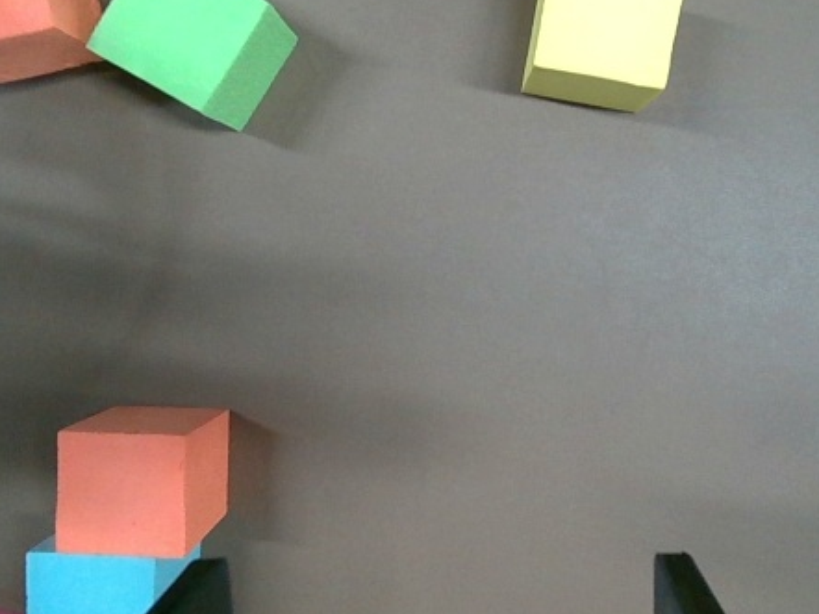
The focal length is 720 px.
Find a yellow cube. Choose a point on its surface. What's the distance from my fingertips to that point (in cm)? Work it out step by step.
Where the fingertips would meet: pixel (444, 567), depth ≈ 16.4 cm
Yellow cube: pixel (608, 4), depth ≈ 32.5 cm
Ahead = object depth − fingertip depth = 32.5 − 16.4 = 16.1 cm
Right of the fingertips ≈ 6.4 cm
Down from the fingertips ≈ -19.7 cm
Straight-line distance = √(ahead² + right² + down²) = √(16.1² + 6.4² + (-19.7)²) = 26.2 cm
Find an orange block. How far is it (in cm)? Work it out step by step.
Position in the image: (143, 470)
Opposite edges: (59, 479), (227, 484)
Apparent size = √((227 − 59)² + (484 − 479)²) = 168 px
Physical size ≈ 8.1 cm
Depth = focal length × physical size ÷ apparent size = 720 × 8.1 ÷ 168 = 34.7 cm
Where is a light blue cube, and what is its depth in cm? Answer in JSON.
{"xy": [86, 600], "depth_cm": 34.0}
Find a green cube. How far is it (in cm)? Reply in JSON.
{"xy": [180, 25], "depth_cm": 32.0}
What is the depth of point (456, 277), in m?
0.393
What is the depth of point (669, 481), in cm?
40.4
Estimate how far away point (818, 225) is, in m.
0.396
